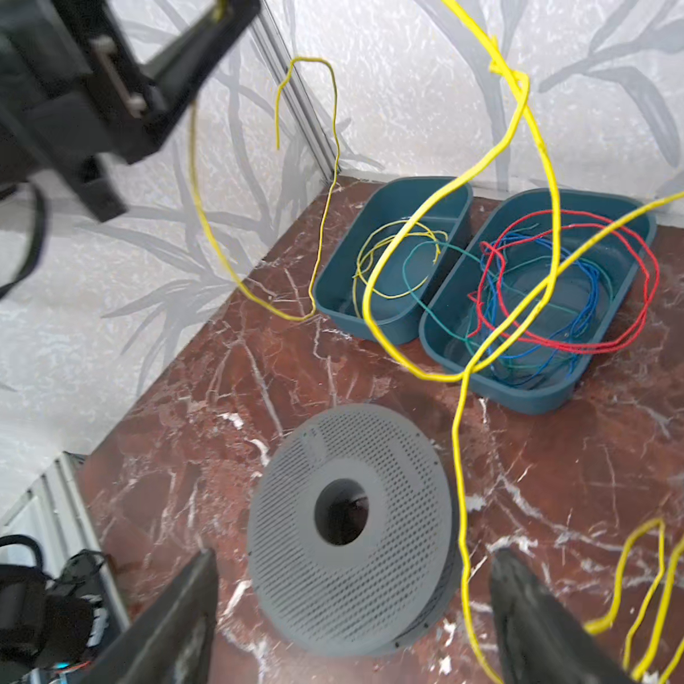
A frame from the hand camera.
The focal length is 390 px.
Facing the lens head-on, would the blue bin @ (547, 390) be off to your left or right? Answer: left
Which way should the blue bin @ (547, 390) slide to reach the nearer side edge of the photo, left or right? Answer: right
